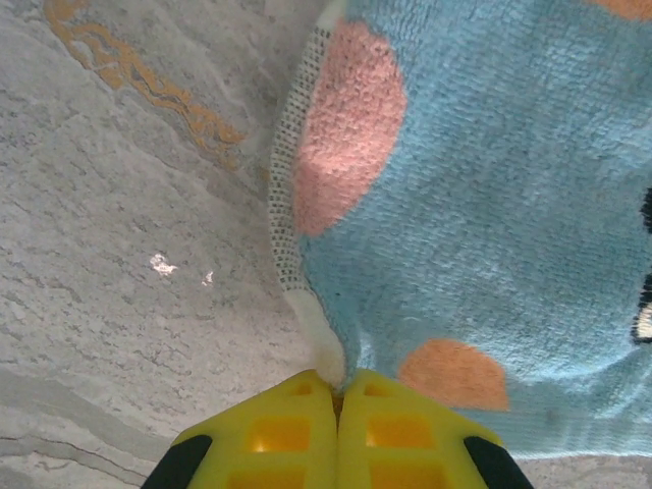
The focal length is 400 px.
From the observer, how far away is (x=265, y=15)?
3.48 inches

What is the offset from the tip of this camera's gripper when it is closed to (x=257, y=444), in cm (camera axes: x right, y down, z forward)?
(-1.4, -0.1, -2.5)

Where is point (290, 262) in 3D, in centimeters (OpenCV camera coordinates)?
(-1.0, 0.4, 9.6)

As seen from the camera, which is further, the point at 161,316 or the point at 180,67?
the point at 161,316

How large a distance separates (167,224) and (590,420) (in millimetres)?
139

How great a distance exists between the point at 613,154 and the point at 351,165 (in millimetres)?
66

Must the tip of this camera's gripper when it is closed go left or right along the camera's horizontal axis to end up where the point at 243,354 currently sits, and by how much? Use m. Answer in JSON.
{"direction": "left", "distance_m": 0.027}

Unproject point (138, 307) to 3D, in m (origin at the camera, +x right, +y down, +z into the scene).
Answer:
(-0.053, 0.017, 0.110)

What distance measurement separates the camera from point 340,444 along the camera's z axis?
6.1 centimetres

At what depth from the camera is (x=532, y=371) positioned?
117 mm

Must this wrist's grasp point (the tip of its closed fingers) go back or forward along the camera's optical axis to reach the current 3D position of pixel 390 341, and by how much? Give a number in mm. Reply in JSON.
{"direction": "forward", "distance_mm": 18}

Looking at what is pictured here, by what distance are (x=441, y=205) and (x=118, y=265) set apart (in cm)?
8.6

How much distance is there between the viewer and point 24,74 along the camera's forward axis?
8.9 cm

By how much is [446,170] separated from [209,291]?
0.070 metres

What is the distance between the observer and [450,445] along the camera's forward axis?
0.060 m

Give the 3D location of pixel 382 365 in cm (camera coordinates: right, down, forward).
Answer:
(1.4, 3.4, 11.2)

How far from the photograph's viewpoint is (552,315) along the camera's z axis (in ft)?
0.364

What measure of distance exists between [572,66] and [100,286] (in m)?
0.131

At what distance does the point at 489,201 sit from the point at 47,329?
12.5 centimetres

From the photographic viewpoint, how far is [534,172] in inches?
3.93

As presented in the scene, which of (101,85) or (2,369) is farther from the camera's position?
(2,369)

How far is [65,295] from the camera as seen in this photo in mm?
107

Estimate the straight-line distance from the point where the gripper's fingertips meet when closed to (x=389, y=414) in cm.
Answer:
2.4

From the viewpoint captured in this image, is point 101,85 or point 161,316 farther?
point 161,316

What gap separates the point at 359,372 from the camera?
0.290ft
